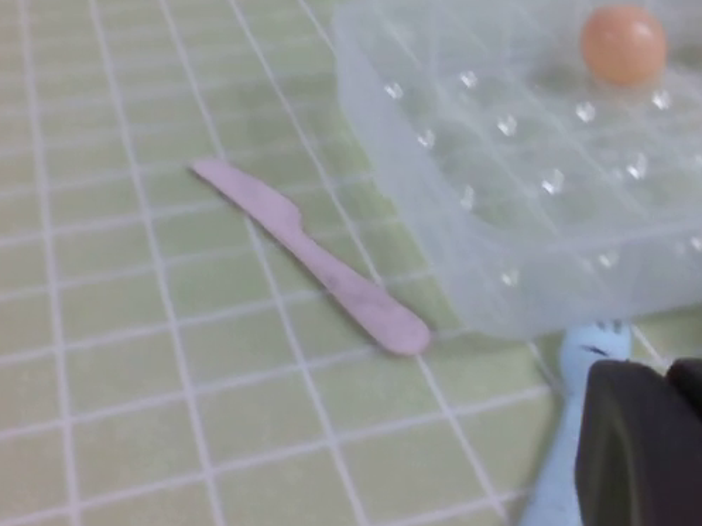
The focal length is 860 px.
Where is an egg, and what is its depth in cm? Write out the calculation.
Pixel: (622, 38)
Edges: (581, 45), (665, 45)
Size in the image = 665 - 581 = 84 px
Physical size ≈ 4.8 cm
Depth = focal length × physical size / size in the image = 860 × 4.8 / 84 = 49.1 cm
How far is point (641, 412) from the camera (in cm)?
9.7
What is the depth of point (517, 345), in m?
0.37
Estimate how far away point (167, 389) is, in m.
0.35
